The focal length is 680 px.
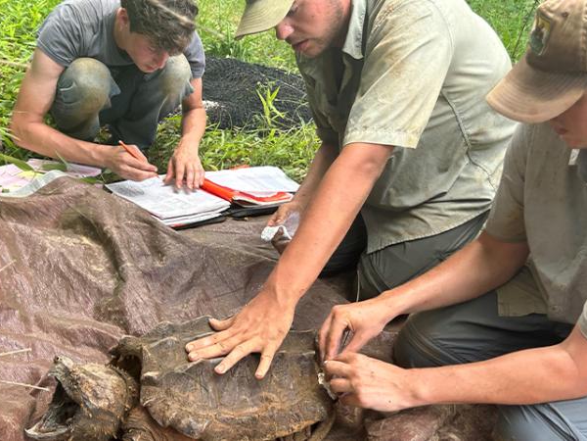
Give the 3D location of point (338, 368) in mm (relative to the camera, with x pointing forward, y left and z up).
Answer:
(1810, -118, -394)

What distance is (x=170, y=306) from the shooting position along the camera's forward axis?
249 cm

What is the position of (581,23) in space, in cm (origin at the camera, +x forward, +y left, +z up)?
(141, -60, 41)

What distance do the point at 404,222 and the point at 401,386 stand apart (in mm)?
1060

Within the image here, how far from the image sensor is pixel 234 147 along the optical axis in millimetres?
4330

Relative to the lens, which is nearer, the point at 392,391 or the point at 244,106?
the point at 392,391

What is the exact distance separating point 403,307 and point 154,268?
98 cm

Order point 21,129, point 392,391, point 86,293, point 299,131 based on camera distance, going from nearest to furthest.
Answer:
point 392,391 < point 86,293 < point 21,129 < point 299,131

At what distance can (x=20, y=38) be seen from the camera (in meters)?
4.94

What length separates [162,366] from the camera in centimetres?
185

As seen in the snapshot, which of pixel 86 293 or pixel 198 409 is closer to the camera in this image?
pixel 198 409

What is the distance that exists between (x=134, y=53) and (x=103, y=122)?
83cm

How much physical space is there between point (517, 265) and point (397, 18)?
2.88 ft

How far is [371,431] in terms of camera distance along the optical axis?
195 centimetres

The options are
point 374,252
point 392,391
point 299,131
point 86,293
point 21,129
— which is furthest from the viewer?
point 299,131

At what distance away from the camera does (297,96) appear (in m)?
5.21

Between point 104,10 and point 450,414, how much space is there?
2561 mm

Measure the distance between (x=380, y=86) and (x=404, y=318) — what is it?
42.9 inches

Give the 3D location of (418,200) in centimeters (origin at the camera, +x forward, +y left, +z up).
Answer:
(267, -49, 8)

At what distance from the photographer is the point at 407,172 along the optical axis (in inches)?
104

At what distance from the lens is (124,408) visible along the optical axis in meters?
1.82

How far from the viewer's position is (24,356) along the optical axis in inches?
80.5
